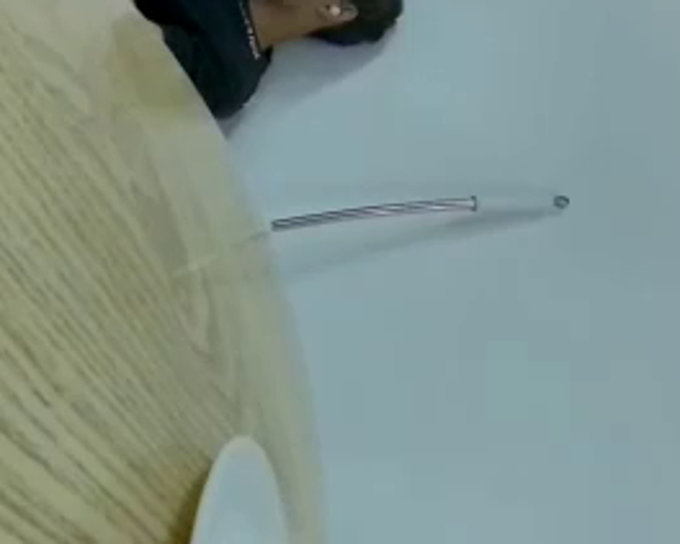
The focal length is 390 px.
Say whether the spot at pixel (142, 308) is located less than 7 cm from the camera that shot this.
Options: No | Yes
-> No
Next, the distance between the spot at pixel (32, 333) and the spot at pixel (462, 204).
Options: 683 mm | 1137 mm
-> 683 mm
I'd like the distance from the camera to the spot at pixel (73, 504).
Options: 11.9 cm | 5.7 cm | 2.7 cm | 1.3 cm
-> 5.7 cm
